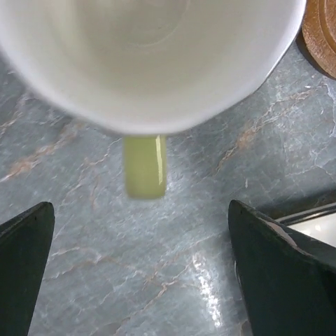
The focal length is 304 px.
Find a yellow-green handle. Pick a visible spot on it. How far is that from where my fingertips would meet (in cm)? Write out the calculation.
Where the fingertips would meet: at (139, 207), depth ≈ 14.9 cm
Yellow-green handle: at (144, 167), depth ≈ 10.6 cm
Forward = object depth - fingertip depth = 10.6 - 14.9 = -4.3 cm
Right of the fingertips ≈ 0.2 cm
Down from the fingertips ≈ -1.9 cm
Total distance = sqrt(forward^2 + right^2 + down^2) = sqrt((-4.3)^2 + 0.2^2 + (-1.9)^2) = 4.7 cm
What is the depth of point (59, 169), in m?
0.226
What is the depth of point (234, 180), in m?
0.230
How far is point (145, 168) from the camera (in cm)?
10.7
